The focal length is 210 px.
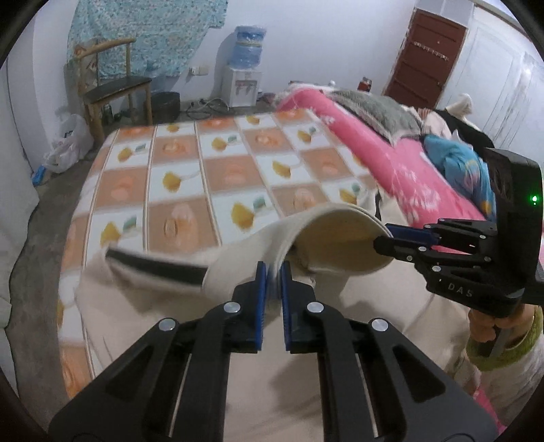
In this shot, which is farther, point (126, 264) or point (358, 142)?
point (358, 142)

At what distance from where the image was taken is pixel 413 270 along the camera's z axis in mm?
260

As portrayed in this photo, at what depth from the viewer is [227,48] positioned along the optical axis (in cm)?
131.1

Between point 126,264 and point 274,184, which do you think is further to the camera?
point 274,184

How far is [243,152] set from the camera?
0.395m

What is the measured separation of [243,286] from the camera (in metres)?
0.094

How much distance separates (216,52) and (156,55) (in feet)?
1.694

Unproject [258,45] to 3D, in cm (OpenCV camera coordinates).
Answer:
(-12.4, -137.5, 124.8)

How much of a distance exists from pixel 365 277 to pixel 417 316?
10.0cm

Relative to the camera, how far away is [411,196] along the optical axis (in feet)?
1.221

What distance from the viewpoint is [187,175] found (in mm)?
326

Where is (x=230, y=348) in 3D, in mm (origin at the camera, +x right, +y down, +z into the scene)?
(-16, 46, 62)

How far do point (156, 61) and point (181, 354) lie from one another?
1879mm

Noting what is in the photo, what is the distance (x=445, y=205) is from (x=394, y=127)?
306mm

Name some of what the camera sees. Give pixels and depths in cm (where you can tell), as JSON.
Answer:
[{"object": "orange-and-white checked sheet", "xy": [211, 169], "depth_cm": 34.6}, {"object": "black band", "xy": [159, 265]}, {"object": "water dispenser", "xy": [243, 74]}, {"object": "large cream garment", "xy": [275, 382], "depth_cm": 14.9}, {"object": "wooden chair", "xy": [112, 85]}]

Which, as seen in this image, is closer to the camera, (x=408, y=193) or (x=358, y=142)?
(x=408, y=193)

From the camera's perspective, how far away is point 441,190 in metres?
0.447

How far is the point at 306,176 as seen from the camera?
1.264 feet
